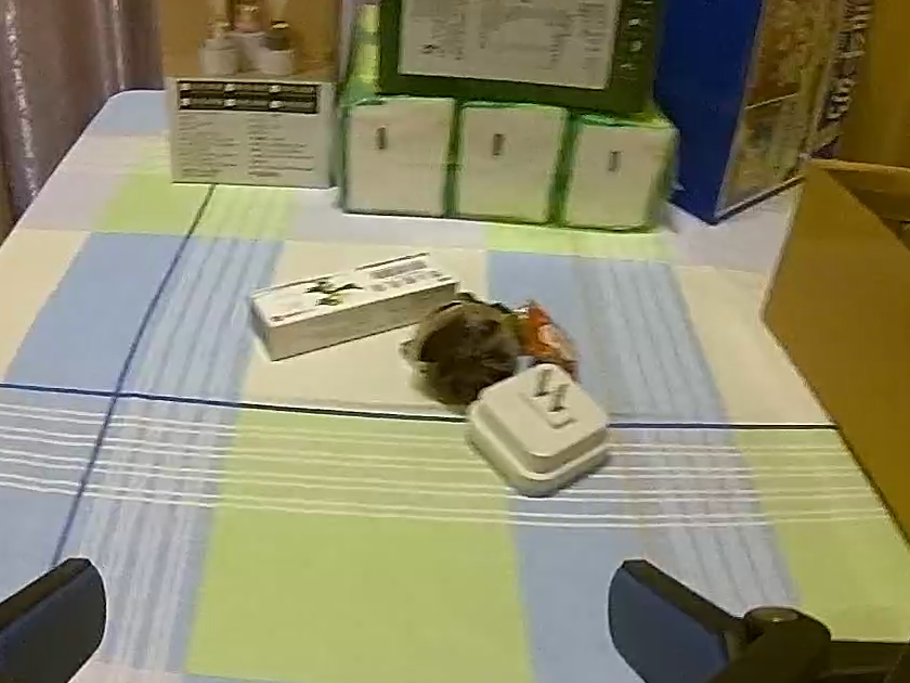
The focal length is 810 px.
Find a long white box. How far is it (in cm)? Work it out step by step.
Pixel: (353, 299)
Endpoints: (255, 328), (458, 280)
Size in the image = √((458 - 255)² + (328 - 280)²) = 209 px
Real size ≈ 13.2 cm
Depth = focal length × real size / size in the image = 810 × 13.2 / 209 = 51.2 cm
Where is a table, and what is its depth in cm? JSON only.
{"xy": [359, 618], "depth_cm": 35.0}
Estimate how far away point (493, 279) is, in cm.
55.9
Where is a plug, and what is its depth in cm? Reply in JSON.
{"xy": [536, 435], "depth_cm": 40.7}
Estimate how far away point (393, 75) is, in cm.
55.0
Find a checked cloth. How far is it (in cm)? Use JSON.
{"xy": [272, 463], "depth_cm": 42.1}
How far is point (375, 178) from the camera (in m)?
0.595
